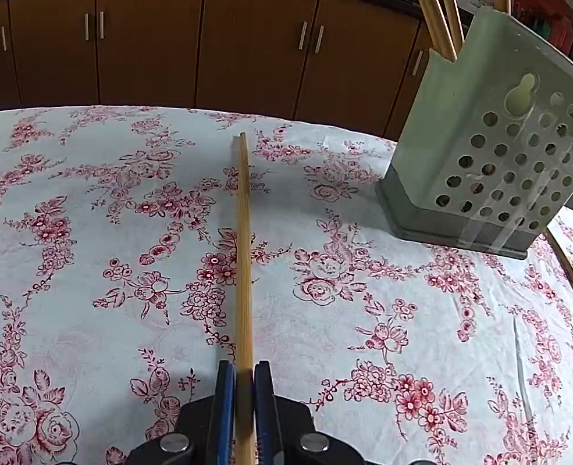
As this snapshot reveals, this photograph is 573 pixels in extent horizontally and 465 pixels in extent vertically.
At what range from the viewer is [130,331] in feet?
0.413

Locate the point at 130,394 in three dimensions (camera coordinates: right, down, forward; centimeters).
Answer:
(-5.4, 5.6, 10.7)

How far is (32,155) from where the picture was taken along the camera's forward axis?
0.196 metres

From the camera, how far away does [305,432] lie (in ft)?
0.254

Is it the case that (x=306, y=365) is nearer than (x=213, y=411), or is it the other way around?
(x=213, y=411)

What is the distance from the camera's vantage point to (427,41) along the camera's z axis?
112.7 centimetres

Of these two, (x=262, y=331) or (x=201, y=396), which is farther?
(x=262, y=331)

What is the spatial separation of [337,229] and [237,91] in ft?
3.891

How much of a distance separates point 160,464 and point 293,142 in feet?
0.758

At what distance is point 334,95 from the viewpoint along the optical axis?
128.4 centimetres

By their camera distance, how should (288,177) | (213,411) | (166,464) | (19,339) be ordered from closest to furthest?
(166,464)
(213,411)
(19,339)
(288,177)

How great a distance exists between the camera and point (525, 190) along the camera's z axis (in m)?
0.188

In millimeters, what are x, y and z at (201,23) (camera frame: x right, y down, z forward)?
(-260, -723, 1052)

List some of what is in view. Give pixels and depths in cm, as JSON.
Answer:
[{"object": "floral tablecloth", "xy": [13, 284], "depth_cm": 12.6}, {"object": "bamboo chopstick", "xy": [244, 255], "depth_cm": 16.4}]

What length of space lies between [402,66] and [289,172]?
1.223 metres

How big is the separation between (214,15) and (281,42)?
0.811 feet

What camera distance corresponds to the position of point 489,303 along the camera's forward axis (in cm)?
18.6

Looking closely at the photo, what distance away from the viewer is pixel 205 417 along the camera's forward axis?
81 millimetres
